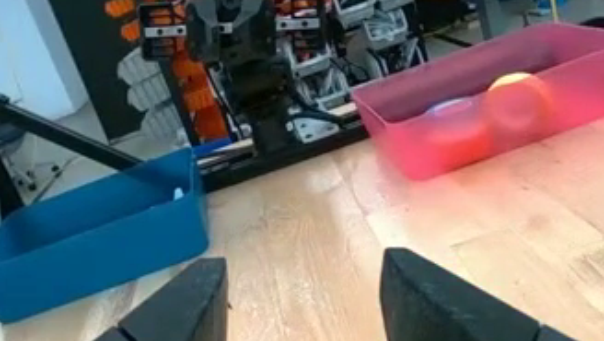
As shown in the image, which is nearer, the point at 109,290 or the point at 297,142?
the point at 109,290

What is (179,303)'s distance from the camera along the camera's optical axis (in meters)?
0.080

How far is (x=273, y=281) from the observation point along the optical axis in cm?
51.6

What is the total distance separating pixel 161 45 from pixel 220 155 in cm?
24.4

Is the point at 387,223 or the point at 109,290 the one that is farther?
the point at 109,290

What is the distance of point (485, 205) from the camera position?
526mm

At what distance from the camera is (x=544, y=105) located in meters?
0.595

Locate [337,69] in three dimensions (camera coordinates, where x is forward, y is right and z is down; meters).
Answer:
(2.381, 0.133, -0.400)

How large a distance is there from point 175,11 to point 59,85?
4.653 m

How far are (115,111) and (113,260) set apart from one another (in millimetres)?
3952

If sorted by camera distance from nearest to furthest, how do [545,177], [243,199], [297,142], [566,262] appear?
[566,262] → [545,177] → [243,199] → [297,142]

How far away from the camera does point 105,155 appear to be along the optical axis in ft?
2.409

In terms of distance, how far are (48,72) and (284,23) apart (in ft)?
15.448

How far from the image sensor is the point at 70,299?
23.40 inches

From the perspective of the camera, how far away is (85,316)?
55.9 cm

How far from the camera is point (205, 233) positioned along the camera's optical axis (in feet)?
1.959

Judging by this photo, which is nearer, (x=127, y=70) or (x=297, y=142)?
(x=297, y=142)

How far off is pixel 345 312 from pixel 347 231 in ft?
0.409

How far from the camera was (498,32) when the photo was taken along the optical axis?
8.596 feet

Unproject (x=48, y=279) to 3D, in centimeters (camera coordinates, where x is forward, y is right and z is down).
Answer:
(58.2, -25.8, 11.0)

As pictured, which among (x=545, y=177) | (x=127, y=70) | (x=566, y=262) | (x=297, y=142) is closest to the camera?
(x=566, y=262)

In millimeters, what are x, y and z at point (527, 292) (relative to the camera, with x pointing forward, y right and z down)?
(406, 147, 80)

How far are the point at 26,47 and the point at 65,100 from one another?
20.61 inches
